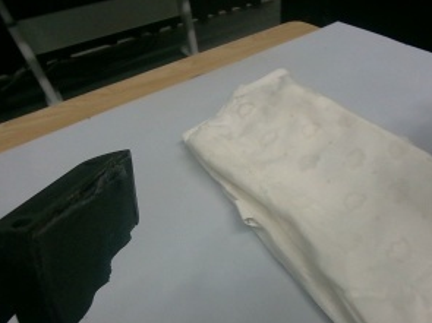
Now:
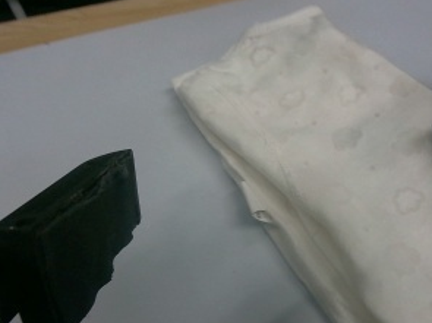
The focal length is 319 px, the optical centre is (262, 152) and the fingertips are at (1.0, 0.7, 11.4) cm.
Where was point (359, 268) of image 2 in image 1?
[318, 249]
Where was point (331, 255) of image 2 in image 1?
[299, 243]
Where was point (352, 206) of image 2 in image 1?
[312, 209]
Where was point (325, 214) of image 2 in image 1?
[292, 215]
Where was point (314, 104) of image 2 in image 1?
[284, 140]
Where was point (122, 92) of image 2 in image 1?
[146, 148]
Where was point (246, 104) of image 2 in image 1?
[236, 146]
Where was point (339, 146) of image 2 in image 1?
[303, 168]
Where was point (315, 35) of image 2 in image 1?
[282, 91]
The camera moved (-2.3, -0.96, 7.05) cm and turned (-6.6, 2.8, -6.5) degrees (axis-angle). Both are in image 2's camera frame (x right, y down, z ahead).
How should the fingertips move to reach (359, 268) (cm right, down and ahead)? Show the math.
Same point in image 1: (318, 249)
Lens distortion: small
With the camera's turn undone = (318, 249) rotated by (6.6, -2.8, 6.5) degrees = (292, 214)
Parallax in x = 292 - 359 = -67 px
Pixels from centre = 292 - 262 = 30 px
Depth = (focal length * move right - pixels from centre * move ahead) / parallax = (319 * (-2.3) - 30 * 7.05) / (-67) = (-733.7 - 211.5) / (-67) = -945.2 / (-67) = 14.1 cm
Right of the camera = (x - centre x) * depth / focal length = (359 - 262) * 14.1 / 319 = 4.3 cm
Down from the camera = (y - centre y) * depth / focal length = (268 - 152) * 14.1 / 319 = 5.1 cm
Offset = (right, down, depth) - fingertips = (4.3, 5.1, 14.1) - (1.0, 0.7, 11.4) = (3.3, 4.4, 2.7) cm
Between the fingers? no
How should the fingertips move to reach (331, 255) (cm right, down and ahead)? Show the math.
Same point in image 1: (299, 243)
Lens distortion: small
With the camera's turn undone = (299, 243) rotated by (6.6, -2.8, 6.5) degrees = (274, 207)
Parallax in x = 274 - 331 = -57 px
Pixels from centre = 274 - 262 = 12 px
Depth = (focal length * move right - pixels from centre * move ahead) / parallax = (319 * (-2.3) - 12 * 7.05) / (-57) = (-733.7 - 84.6) / (-57) = -818.3 / (-57) = 14.4 cm
Right of the camera = (x - centre x) * depth / focal length = (331 - 262) * 14.4 / 319 = 3.1 cm
Down from the camera = (y - centre y) * depth / focal length = (255 - 152) * 14.4 / 319 = 4.6 cm
Offset = (right, down, depth) - fingertips = (3.1, 4.6, 14.4) - (1.0, 0.7, 11.4) = (2.1, 3.9, 3.0) cm
Between the fingers? no
